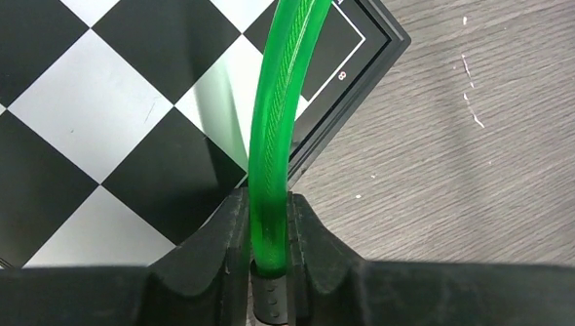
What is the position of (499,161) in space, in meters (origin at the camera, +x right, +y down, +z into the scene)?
(0.110, -0.001, 0.223)

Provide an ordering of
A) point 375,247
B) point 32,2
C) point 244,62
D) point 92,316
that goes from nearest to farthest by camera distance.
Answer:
1. point 92,316
2. point 32,2
3. point 244,62
4. point 375,247

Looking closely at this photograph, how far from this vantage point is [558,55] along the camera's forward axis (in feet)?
0.766

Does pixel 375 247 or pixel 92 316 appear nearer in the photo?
pixel 92 316

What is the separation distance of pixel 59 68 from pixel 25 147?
27mm

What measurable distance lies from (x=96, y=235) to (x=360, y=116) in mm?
119

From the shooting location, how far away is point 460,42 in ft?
0.685

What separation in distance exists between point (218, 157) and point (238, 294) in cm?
6.1

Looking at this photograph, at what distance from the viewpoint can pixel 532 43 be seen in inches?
8.90

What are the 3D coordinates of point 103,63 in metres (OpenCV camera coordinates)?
(-0.059, -0.032, 0.133)

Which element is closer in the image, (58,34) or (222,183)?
(58,34)

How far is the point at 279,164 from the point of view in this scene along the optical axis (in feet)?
0.394

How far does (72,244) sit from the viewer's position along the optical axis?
0.133 m

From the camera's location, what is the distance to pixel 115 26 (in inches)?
5.23

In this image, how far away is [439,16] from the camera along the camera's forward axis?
203 mm

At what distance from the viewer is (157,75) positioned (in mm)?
139

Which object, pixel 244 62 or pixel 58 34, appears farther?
pixel 244 62

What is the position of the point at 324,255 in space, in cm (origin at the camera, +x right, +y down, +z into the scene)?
(0.8, 1.9, 8.9)

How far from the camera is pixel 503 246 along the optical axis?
0.227m

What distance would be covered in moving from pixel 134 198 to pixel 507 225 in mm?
191

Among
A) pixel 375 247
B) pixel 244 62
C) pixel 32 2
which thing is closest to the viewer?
pixel 32 2

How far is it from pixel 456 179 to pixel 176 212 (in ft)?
0.461

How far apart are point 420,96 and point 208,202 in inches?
4.55
